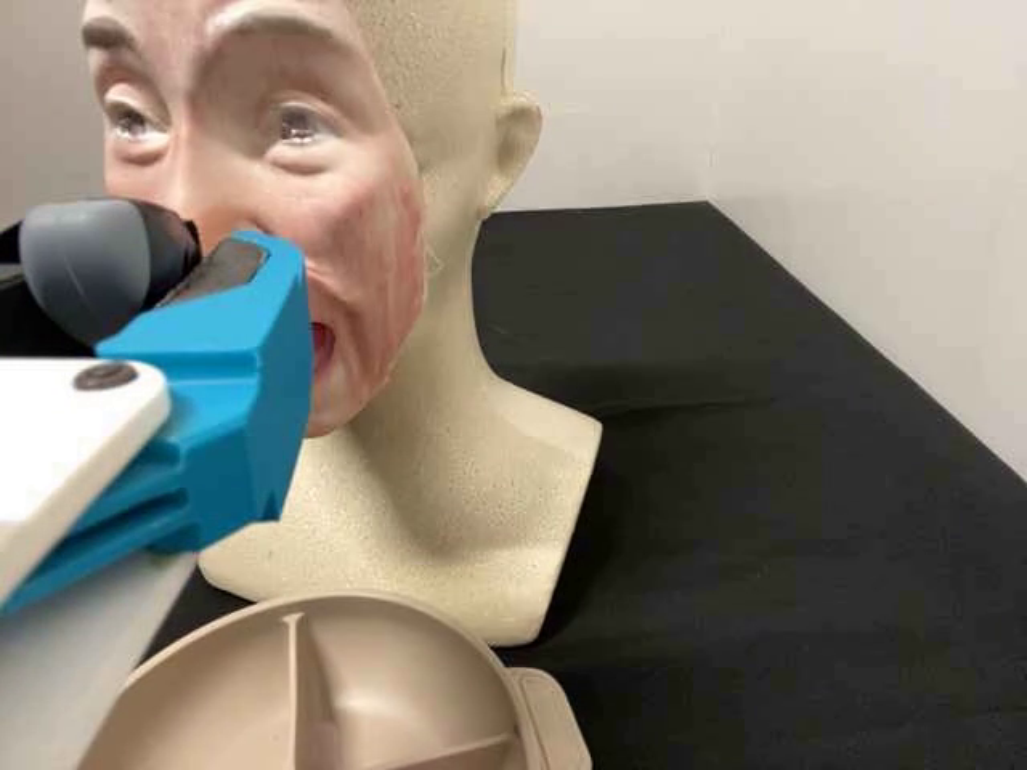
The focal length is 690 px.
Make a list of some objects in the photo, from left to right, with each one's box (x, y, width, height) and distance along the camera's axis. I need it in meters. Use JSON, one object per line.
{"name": "beige divided plate", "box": [80, 595, 511, 175], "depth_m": 0.309}
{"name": "mannequin head", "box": [83, 0, 341, 435], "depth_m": 0.215}
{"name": "mannequin head", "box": [347, 0, 194, 305], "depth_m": 0.241}

